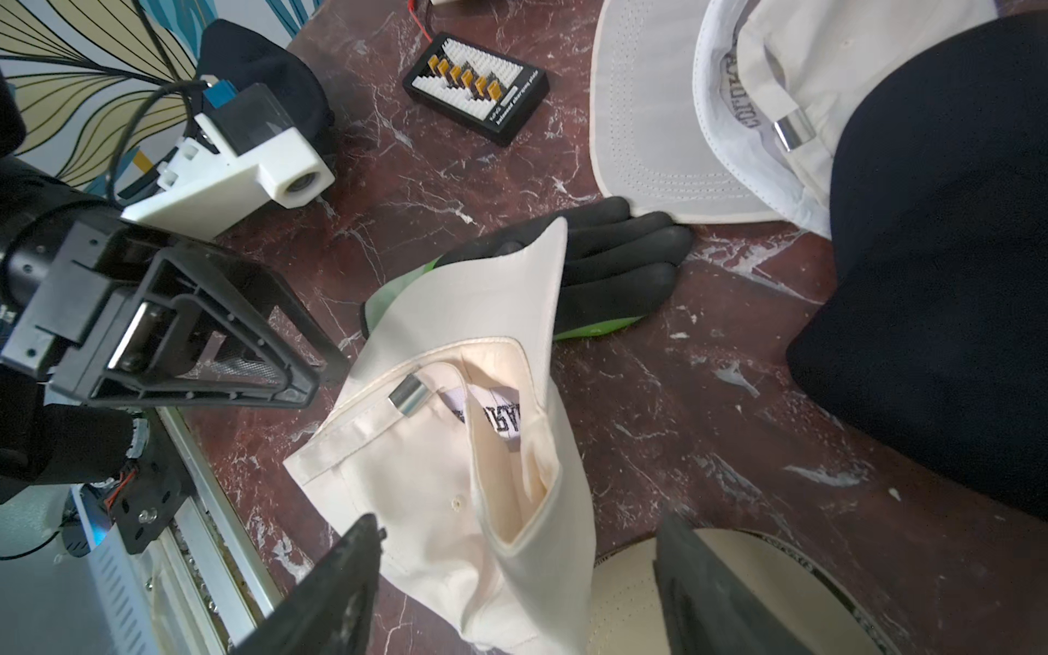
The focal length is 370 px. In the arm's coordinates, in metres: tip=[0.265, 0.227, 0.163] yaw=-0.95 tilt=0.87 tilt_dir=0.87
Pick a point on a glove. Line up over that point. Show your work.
Glove: at (624, 255)
Spot straight below the gripper: (584, 501)
Gap right in the picture: about 0.038 m
Gap up in the picture: about 0.141 m
Picture right, in the arm's axes = (cos(yaw), sin(yaw)) = (cos(-0.95), sin(-0.95)) = (0.582, -0.813)
Picture up, in the arm's axes = (-sin(yaw), cos(yaw)) = (0.813, 0.582)
Move = gap right * picture right + gap up * picture up = 0.038 * (0.582, -0.813) + 0.141 * (0.813, 0.582) = (0.137, 0.051) m
Goal = tip + move = (0.265, 0.227) + (0.137, 0.051) = (0.402, 0.278) m
Distance to move = sqrt(0.137^2 + 0.051^2) = 0.146 m
Lined up already (within 0.02 m)? 0.146 >= 0.02, so no
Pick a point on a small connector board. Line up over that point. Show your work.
Small connector board: at (486, 89)
Spot straight below the gripper: (584, 501)
Gap right in the picture: about -0.066 m
Gap up in the picture: about 0.320 m
Picture right, in the arm's axes = (cos(yaw), sin(yaw)) = (cos(-0.95), sin(-0.95)) = (0.582, -0.813)
Picture up, in the arm's axes = (-sin(yaw), cos(yaw)) = (0.813, 0.582)
Move = gap right * picture right + gap up * picture up = -0.066 * (0.582, -0.813) + 0.320 * (0.813, 0.582) = (0.222, 0.240) m
Goal = tip + move = (0.265, 0.227) + (0.222, 0.240) = (0.487, 0.467) m
Distance to move = sqrt(0.222^2 + 0.240^2) = 0.327 m
Lined up already (within 0.02 m)? 0.327 >= 0.02, so no
